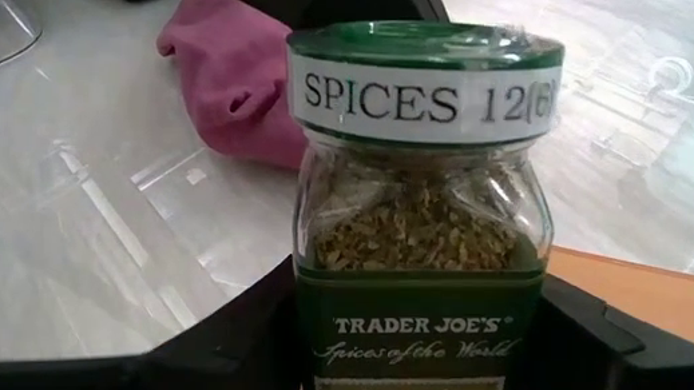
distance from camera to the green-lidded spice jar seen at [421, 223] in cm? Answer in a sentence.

The range from the camera to the green-lidded spice jar seen at [421, 223] is 6.6 centimetres.

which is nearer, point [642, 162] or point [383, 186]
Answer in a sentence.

Between point [642, 162] and point [383, 186], the lens is nearest to point [383, 186].

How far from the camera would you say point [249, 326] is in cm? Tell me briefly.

Point [249, 326] is at a depth of 6.7 centimetres.

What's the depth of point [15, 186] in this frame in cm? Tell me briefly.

The photo places point [15, 186] at a depth of 24.3 centimetres.

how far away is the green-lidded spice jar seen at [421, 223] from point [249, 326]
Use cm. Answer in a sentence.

Between point [249, 326] and the green-lidded spice jar seen at [421, 223], the distance is 3.1 centimetres.

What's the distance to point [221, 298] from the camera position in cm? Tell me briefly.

The camera is separated from point [221, 298] by 18.9 centimetres.

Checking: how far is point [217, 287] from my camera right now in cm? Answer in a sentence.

The distance from the camera to point [217, 287] comes out to 19.3 centimetres.

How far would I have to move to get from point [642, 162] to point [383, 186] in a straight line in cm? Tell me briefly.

Going straight from point [642, 162] to point [383, 186] covers 19.8 centimetres.

